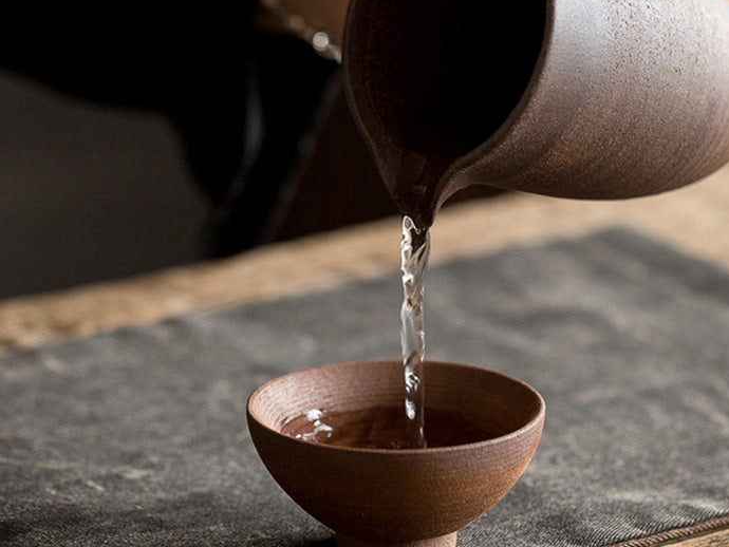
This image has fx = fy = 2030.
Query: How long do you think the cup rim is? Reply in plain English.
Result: Looks like 6.4 cm.
